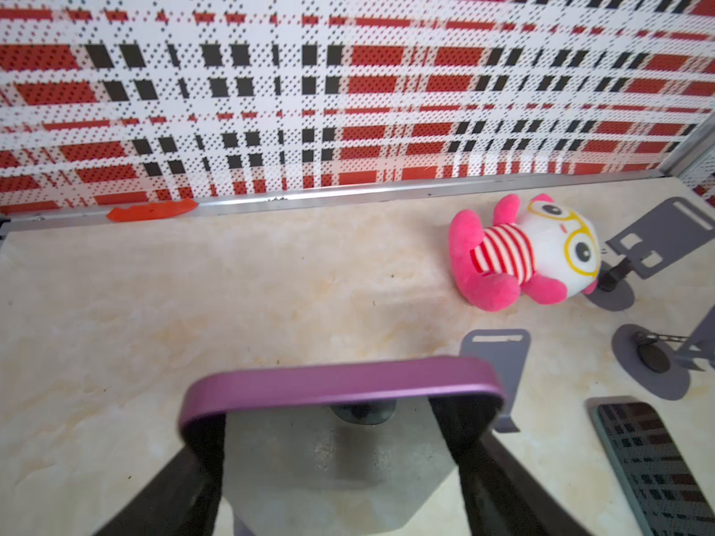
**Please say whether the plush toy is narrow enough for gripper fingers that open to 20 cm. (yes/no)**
Yes.

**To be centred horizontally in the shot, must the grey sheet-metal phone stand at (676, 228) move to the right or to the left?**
Left.

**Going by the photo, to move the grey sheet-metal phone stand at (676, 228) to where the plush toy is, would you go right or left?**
Left.

